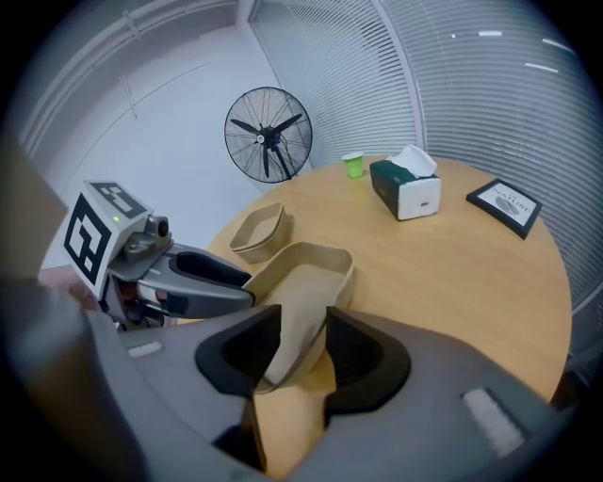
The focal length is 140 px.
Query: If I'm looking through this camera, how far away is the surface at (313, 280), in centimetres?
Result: 19.0 cm
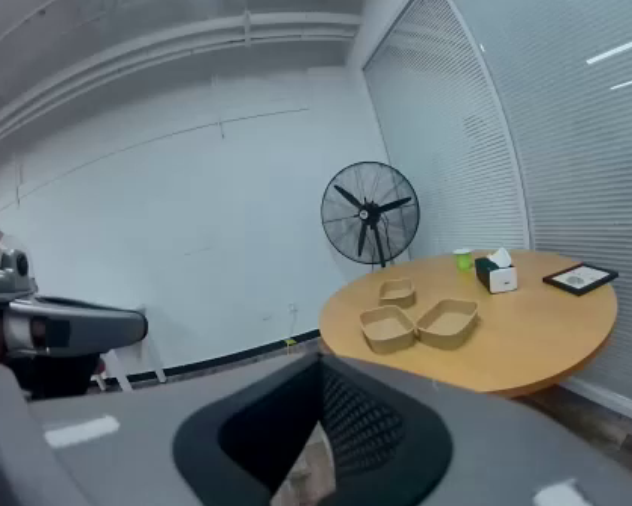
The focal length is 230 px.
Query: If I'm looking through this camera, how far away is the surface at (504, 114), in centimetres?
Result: 76.8 cm
